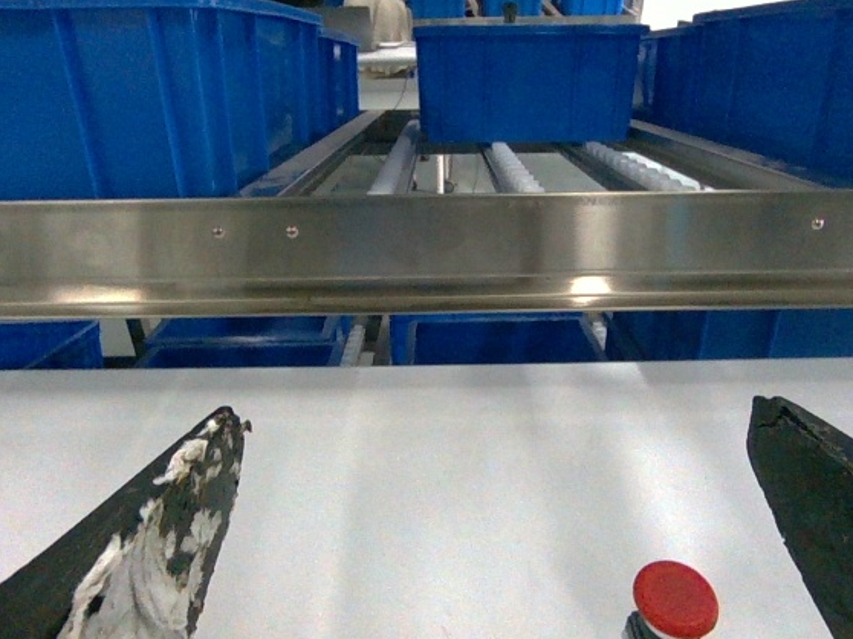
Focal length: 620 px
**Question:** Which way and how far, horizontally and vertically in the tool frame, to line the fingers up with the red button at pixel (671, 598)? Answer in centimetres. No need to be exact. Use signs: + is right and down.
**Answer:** [+10, +19]

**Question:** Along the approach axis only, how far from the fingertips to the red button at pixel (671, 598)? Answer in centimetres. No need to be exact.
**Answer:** 9

